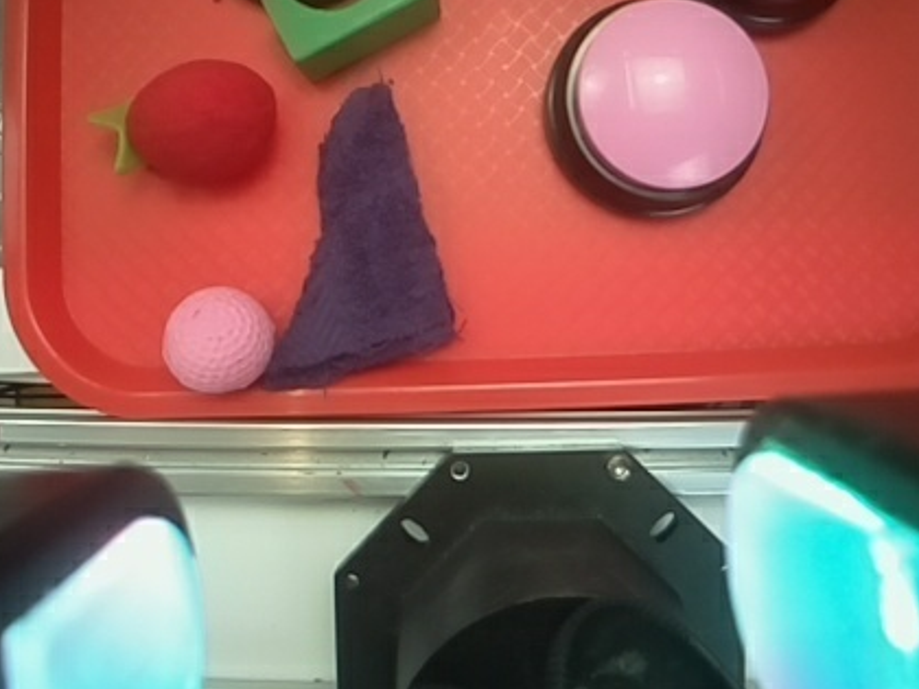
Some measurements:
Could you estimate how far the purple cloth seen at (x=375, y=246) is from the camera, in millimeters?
Roughly 279 mm.

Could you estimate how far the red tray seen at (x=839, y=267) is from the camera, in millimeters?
Roughly 290 mm.

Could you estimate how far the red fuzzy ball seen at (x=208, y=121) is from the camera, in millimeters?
Roughly 258 mm.

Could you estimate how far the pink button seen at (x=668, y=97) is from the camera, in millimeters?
Roughly 257 mm.

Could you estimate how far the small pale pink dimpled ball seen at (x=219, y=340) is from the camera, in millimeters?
Roughly 257 mm.

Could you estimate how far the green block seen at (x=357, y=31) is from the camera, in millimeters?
Roughly 272 mm.

